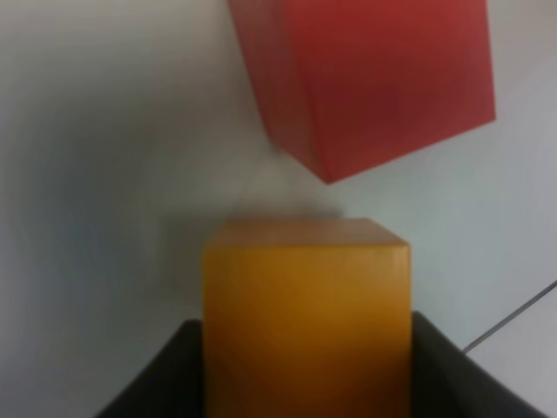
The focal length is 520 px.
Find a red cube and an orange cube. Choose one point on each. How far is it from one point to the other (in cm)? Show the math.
Red cube: pixel (374, 78), depth ≈ 9.9 cm
Orange cube: pixel (306, 313), depth ≈ 10.3 cm
Offset in the image plane ≈ 4.7 cm
Depth offset = 10.3 - 9.9 = 0.4 cm
Distance = √(offset in the image plane² + depth offset²) = √(4.7² + 0.4²) = 4.7 cm
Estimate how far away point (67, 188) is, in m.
0.12
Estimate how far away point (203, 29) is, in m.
0.12
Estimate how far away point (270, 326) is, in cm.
10.3
